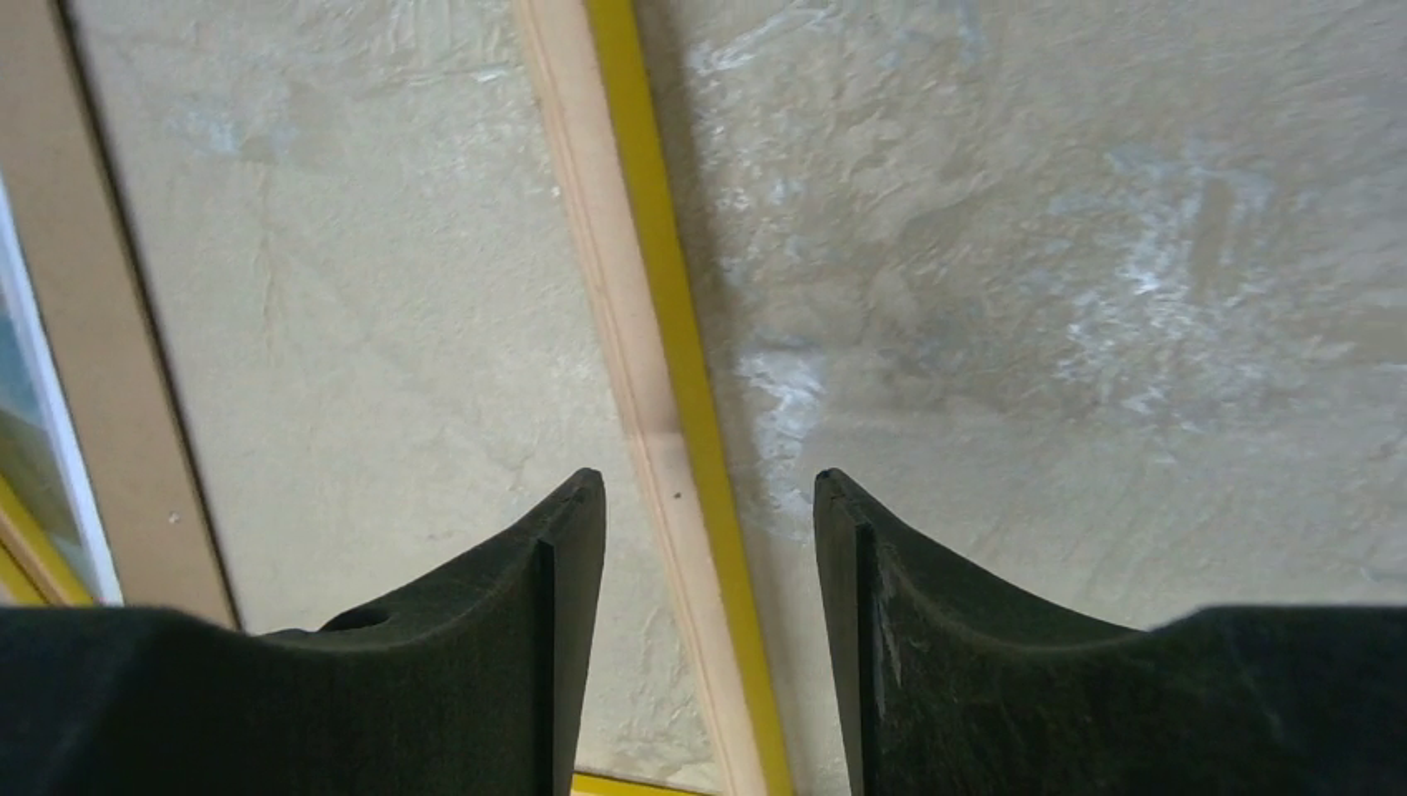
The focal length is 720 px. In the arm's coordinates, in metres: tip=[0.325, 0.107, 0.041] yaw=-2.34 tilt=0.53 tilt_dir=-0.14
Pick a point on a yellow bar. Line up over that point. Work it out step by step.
Yellow bar: at (657, 239)
Going straight down, the gripper lands at: (752, 417)
Offset right in the image: about -0.020 m
Offset up in the image: about 0.043 m
Image right, in the arm's axes = (cos(yaw), sin(yaw)) = (cos(-2.34), sin(-2.34)) = (-0.696, -0.718)
Image up, in the arm's axes = (-sin(yaw), cos(yaw)) = (0.718, -0.696)
Move = offset right * image right + offset up * image up = -0.020 * (-0.696, -0.718) + 0.043 * (0.718, -0.696) = (0.045, -0.016) m
Goal = tip + move = (0.325, 0.107) + (0.045, -0.016) = (0.370, 0.091) m
Length of the move = sqrt(0.045^2 + (-0.016)^2) = 0.048 m
Lined up to begin with (within 0.02 m)? 0.048 >= 0.02, so no
